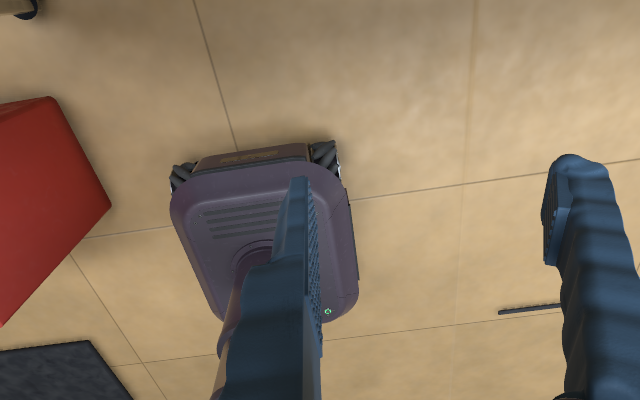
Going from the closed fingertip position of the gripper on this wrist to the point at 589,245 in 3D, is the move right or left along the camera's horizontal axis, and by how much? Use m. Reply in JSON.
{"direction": "right", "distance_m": 0.094}

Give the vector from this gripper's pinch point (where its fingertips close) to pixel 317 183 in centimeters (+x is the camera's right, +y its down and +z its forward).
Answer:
(-0.2, -3.8, 57.9)

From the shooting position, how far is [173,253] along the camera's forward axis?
1.095 m

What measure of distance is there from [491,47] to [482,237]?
55.8 centimetres

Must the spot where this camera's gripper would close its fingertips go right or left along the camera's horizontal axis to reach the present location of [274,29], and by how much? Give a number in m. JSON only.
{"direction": "left", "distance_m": 0.097}

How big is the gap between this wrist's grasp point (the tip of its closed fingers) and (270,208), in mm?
592

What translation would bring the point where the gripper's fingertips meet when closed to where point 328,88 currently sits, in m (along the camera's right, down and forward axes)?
(0.024, -0.270, 0.646)

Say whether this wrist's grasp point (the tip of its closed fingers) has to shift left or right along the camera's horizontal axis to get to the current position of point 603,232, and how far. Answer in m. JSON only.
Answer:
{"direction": "right", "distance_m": 0.103}

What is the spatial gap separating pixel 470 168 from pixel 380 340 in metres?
0.742

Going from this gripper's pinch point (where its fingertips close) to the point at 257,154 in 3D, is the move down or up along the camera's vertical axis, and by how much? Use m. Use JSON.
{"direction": "up", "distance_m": 0.109}

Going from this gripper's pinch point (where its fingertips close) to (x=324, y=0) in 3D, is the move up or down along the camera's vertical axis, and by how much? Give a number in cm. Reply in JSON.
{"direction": "up", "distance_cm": 42.9}

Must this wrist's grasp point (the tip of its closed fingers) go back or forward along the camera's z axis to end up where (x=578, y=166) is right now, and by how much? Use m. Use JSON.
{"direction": "back", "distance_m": 0.046}

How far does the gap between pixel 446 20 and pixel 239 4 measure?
1.490 ft

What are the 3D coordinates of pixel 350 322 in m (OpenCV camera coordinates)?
(0.111, 0.445, 1.279)

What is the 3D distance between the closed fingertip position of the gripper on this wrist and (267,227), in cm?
62.2

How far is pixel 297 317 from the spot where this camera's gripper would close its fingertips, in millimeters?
102

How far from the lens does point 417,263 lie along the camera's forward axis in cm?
114.3

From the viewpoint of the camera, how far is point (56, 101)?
0.842m

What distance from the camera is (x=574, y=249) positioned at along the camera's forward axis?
0.123 m

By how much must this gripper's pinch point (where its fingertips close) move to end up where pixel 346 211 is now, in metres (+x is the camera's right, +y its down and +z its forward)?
(0.067, 0.027, 0.643)
